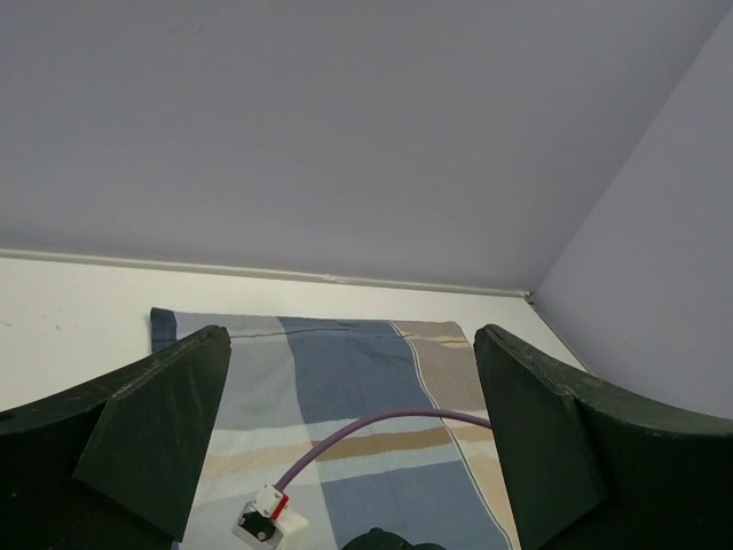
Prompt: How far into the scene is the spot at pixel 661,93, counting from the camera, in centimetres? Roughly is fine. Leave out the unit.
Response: 85

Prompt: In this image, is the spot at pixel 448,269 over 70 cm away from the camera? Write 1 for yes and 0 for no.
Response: 1

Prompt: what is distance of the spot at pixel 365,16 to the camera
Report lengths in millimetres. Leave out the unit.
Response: 602

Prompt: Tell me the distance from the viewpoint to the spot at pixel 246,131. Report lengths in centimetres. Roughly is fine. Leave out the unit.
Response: 65

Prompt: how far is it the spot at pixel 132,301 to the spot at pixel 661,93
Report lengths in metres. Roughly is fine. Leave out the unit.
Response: 1.00

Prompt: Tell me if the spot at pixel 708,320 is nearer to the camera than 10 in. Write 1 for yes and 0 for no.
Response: 0

